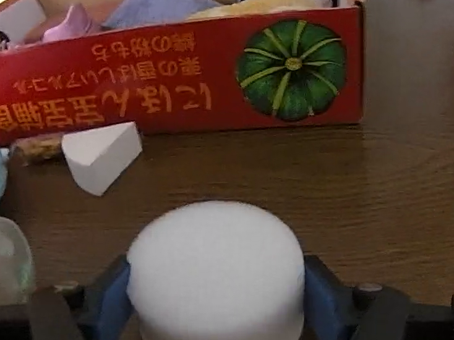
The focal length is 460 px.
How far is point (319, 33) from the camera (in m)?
0.22
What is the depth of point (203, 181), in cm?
23.6
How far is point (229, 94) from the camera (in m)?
0.25
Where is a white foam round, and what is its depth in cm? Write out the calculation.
Position in the image: (216, 287)
Opposite edges: (128, 293), (302, 293)
Apparent size = 302 - 128 = 174 px
Physical size ≈ 5.0 cm
Distance = focal length * physical size / apparent size = 460 * 5.0 / 174 = 13.2 cm
